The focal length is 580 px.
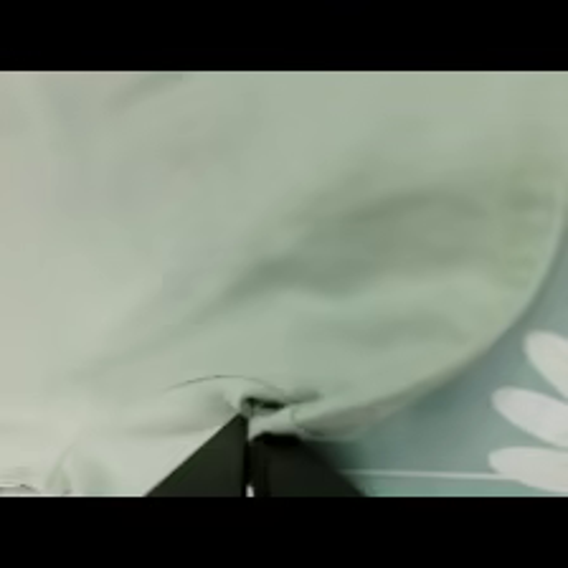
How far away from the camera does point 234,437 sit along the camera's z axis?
0.557 ft

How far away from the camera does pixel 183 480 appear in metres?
0.138

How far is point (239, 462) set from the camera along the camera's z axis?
15.4 centimetres

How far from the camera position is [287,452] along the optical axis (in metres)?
0.157

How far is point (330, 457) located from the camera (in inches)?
7.42

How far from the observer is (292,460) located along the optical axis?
5.98 inches

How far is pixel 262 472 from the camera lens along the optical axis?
16.5 cm
